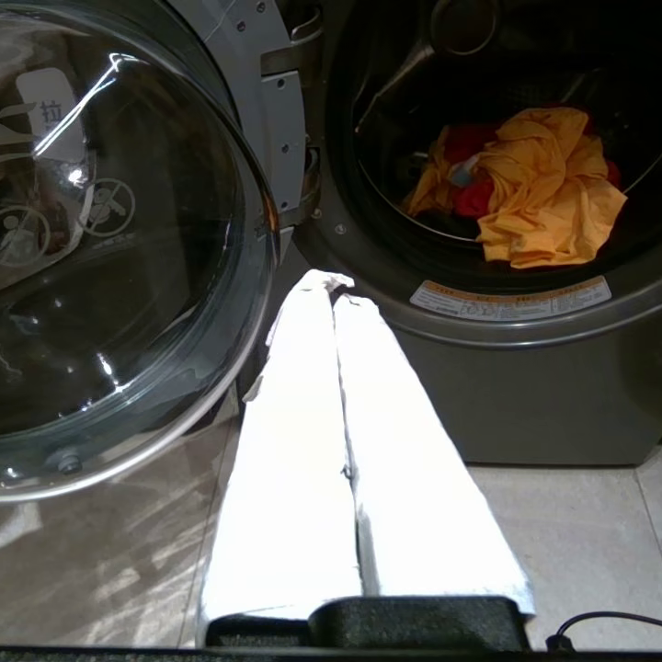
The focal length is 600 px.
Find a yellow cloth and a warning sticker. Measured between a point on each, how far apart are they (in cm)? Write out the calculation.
Yellow cloth: at (555, 203), depth ≈ 76.2 cm
Warning sticker: at (462, 304), depth ≈ 77.2 cm
Difference in the image plane ≈ 17.3 cm
Depth difference = 77.2 - 76.2 = 1.0 cm
Distance = √(difference in the image plane² + depth difference²) = √(17.3² + 1.0²) = 17.3 cm
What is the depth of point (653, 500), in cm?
92.4
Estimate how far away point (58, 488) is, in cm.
44.9
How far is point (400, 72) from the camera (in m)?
1.09
